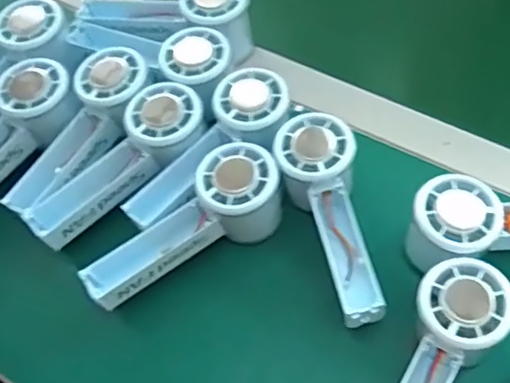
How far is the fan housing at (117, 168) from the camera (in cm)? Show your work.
Edges: (42, 242), (193, 90)
Real size ≈ 16.1 cm
Size in pixels = √((193 − 42)² + (242 − 90)²) = 214 px
Focal length ≈ 590 px
Distance = focal length × real size ÷ size in pixels = 590 × 16.1 ÷ 214 = 44.4 cm
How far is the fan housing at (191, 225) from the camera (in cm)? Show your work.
Edges: (78, 275), (280, 173)
Real size ≈ 16.3 cm
Size in pixels = √((280 − 78)² + (275 − 173)²) = 226 px
Distance = focal length × real size ÷ size in pixels = 590 × 16.3 ÷ 226 = 42.6 cm
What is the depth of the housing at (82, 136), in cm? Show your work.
Edges: (118, 46), (20, 214)
Real size ≈ 15.3 cm
Size in pixels = √((118 − 20)² + (214 − 46)²) = 194 px
Distance = focal length × real size ÷ size in pixels = 590 × 15.3 ÷ 194 = 46.5 cm
